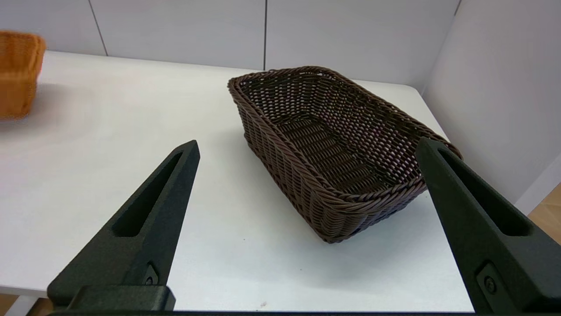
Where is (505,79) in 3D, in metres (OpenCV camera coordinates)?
(0.337, -0.120, 0.423)

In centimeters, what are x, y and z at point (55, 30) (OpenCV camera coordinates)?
(-53.1, -30.3, 66.2)

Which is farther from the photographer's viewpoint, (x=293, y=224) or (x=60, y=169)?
(x=60, y=169)

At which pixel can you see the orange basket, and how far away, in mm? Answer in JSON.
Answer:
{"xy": [18, 79], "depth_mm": 439}

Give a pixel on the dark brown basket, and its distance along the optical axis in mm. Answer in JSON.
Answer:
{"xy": [333, 145], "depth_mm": 453}

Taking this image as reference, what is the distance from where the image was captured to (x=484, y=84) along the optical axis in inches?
18.44

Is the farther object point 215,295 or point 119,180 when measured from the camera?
point 119,180

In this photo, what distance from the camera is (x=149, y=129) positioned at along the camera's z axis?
0.472 m

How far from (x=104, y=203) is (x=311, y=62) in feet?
1.667

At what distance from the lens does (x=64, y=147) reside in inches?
16.70

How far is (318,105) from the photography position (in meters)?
0.502

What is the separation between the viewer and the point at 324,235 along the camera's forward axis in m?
0.310

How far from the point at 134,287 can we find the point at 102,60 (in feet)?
2.540

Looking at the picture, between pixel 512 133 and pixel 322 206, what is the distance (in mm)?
328

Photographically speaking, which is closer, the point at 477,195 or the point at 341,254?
the point at 477,195

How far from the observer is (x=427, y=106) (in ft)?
1.944

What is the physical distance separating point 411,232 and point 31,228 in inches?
17.27

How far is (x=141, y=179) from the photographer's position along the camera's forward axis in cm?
38.0

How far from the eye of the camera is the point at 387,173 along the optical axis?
0.396 meters
